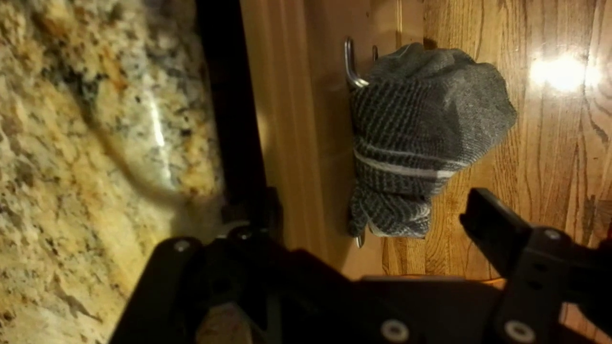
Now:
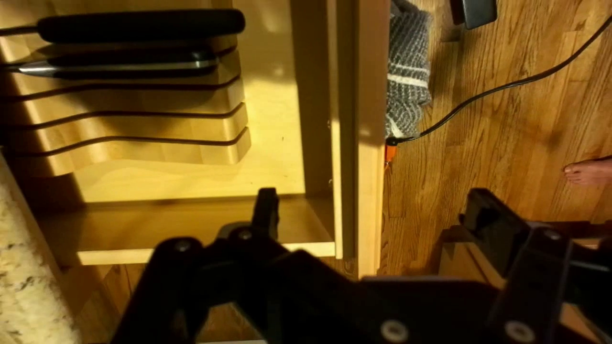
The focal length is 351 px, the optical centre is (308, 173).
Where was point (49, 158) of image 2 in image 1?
hidden
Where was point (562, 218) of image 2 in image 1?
out of view
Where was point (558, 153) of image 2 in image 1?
out of view
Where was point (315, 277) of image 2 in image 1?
on the gripper
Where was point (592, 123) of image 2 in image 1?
out of view
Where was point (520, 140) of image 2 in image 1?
out of view
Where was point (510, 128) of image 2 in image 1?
out of view
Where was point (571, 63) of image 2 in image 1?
out of view
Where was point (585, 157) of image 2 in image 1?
out of view
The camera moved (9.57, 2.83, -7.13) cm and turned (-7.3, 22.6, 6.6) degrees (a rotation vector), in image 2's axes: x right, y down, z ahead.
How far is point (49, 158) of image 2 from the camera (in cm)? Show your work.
Match in image 1: hidden, so can't triangulate
Depth ≈ 25.2 cm
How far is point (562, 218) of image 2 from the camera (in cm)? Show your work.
Match in image 1: out of view, so can't triangulate
Depth ≈ 128.4 cm
